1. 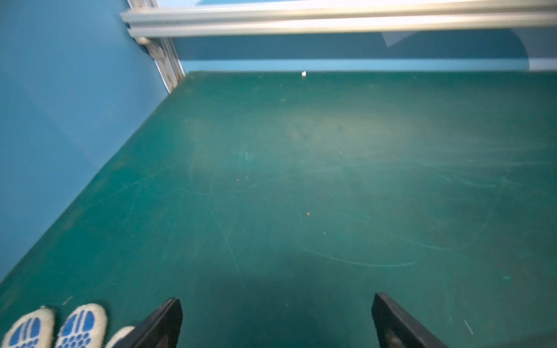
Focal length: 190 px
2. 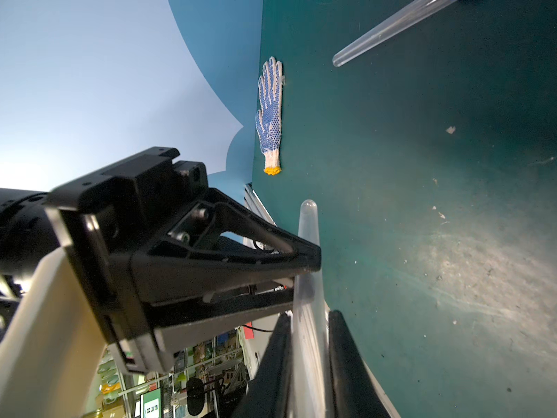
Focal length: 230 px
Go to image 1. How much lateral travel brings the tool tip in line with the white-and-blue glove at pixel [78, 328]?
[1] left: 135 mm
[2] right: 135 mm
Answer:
1
